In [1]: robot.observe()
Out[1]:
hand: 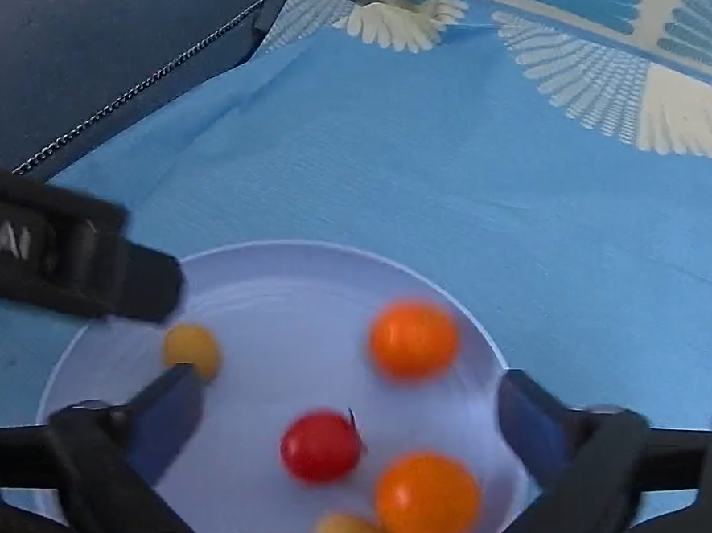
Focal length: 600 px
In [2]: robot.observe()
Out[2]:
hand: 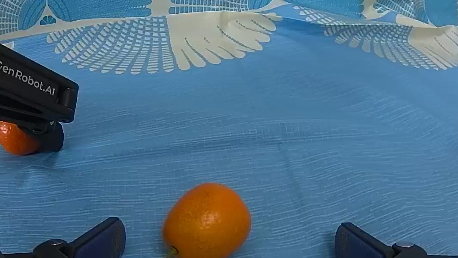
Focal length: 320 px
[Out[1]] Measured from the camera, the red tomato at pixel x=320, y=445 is 21.1 cm away.
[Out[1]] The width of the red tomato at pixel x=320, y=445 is 3.1 cm.
